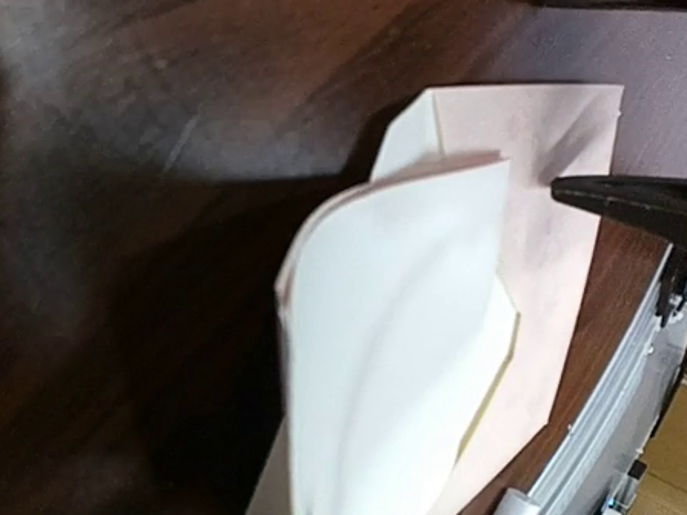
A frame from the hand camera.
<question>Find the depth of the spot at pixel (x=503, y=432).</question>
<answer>0.196 meters</answer>
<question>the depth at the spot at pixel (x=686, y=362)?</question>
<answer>0.778 meters</answer>
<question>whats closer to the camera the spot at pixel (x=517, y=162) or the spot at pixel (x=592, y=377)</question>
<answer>the spot at pixel (x=517, y=162)</answer>
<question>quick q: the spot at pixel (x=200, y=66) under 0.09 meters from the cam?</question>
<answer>yes</answer>
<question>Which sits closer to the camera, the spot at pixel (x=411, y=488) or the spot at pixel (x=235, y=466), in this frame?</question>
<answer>the spot at pixel (x=235, y=466)</answer>
